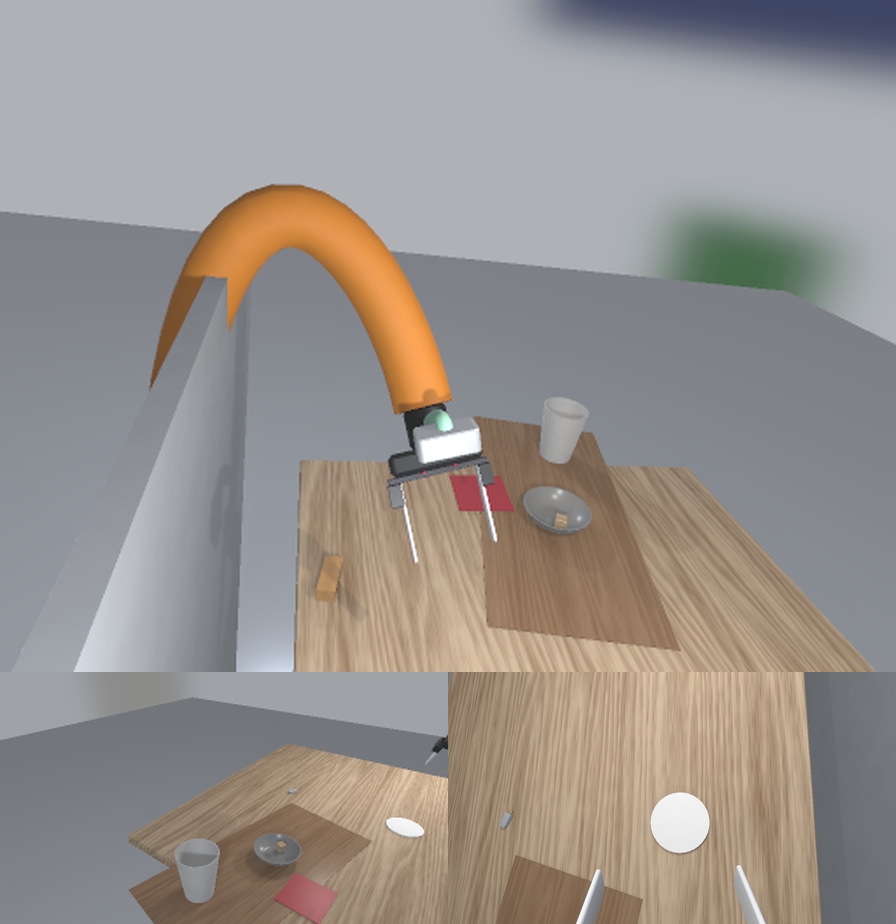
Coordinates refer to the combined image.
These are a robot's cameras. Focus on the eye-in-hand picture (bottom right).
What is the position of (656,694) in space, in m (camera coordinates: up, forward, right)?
(0.183, 0.387, -0.028)

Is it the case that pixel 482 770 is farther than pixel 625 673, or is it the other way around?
pixel 482 770

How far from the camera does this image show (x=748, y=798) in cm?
32.3

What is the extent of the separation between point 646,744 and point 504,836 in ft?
1.08

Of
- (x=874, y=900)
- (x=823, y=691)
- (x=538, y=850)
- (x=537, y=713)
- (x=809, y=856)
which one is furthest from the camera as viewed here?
(x=823, y=691)

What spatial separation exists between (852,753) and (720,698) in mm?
248

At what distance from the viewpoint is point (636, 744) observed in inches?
15.03

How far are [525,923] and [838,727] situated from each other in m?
0.68

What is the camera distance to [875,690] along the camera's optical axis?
0.32 m

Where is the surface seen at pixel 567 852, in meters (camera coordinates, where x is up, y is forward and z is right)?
(-0.095, 0.383, -0.184)

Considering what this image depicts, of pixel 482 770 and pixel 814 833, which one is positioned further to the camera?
pixel 482 770

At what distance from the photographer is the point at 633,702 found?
396mm

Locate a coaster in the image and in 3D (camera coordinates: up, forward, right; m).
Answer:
(679, 822), at (-0.038, 0.338, 0.012)

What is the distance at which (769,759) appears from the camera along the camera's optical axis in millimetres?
324

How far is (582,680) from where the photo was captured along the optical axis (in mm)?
433

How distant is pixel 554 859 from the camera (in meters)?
0.39

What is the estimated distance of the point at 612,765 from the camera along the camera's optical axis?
38.7 centimetres

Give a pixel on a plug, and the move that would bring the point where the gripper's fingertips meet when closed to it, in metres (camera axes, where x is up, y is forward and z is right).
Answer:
[506,818], offset (0.010, 0.280, -0.314)

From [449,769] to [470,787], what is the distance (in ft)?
0.28
